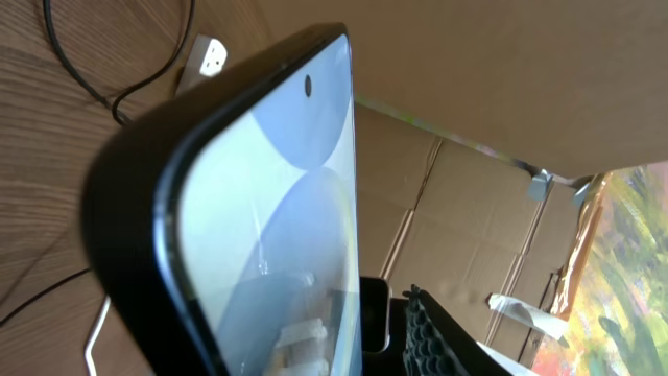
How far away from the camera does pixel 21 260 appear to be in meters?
0.351

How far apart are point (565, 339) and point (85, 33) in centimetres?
114.2

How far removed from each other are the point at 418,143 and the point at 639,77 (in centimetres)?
53.8

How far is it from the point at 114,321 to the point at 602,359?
1.125 metres

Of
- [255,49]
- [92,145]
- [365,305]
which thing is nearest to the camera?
[365,305]

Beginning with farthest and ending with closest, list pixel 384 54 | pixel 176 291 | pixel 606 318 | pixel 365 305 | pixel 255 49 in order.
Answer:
1. pixel 606 318
2. pixel 255 49
3. pixel 384 54
4. pixel 365 305
5. pixel 176 291

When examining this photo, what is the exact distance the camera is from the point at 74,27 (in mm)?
310

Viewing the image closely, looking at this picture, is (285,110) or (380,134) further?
(380,134)

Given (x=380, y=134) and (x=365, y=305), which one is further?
(x=380, y=134)

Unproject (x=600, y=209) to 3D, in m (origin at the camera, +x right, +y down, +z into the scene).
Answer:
(0.706, 0.055, 0.892)

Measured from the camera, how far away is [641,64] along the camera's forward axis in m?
0.390

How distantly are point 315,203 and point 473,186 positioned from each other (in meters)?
0.933

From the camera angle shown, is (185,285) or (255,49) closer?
(185,285)

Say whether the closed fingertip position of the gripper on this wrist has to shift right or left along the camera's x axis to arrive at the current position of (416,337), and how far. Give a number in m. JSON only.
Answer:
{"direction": "right", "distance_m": 0.021}

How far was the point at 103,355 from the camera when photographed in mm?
569

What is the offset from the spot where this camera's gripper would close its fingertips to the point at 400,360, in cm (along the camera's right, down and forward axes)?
(3.8, 6.3, 9.4)

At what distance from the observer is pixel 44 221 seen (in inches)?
14.12

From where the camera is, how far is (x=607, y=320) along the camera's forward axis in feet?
2.869

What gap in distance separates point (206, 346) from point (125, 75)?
1.467ft

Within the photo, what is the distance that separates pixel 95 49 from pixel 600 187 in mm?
1104

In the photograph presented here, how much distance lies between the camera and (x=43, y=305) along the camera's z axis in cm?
40.1

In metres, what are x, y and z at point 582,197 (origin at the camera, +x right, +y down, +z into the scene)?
(0.664, 0.025, 0.900)

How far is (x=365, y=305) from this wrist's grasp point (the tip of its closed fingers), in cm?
11.1

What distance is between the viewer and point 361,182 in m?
0.920

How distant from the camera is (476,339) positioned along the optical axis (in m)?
0.886

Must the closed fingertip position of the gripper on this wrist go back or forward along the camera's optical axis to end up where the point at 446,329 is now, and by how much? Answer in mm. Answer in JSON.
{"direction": "back", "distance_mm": 27}

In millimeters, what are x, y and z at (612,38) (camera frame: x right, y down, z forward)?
(307, -166, 372)
